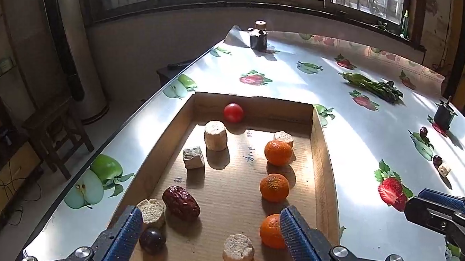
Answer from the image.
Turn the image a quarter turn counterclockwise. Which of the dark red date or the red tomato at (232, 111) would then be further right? the dark red date
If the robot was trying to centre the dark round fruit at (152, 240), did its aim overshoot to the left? no
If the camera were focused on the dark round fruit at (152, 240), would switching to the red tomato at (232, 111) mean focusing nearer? no
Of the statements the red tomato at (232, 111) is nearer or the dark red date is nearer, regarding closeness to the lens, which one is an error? the red tomato is nearer
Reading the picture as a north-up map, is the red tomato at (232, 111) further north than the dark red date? yes
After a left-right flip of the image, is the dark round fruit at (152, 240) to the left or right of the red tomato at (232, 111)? right
